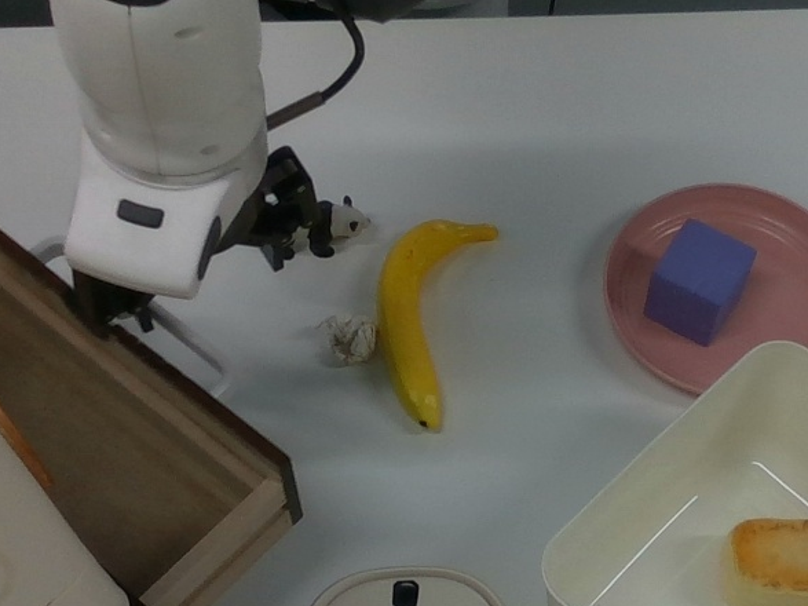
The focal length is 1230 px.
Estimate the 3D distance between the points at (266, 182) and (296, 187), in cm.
1.8
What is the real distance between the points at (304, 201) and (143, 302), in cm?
11.5
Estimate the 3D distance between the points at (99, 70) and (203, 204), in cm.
9.6
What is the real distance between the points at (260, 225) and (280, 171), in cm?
4.1
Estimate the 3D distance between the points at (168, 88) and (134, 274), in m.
0.109
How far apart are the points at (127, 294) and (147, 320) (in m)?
0.034
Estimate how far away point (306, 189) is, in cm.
72.9
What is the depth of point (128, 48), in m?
0.491
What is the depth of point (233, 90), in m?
0.540
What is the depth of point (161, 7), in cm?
47.8
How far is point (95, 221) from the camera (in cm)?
59.1
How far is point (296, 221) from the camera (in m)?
0.774
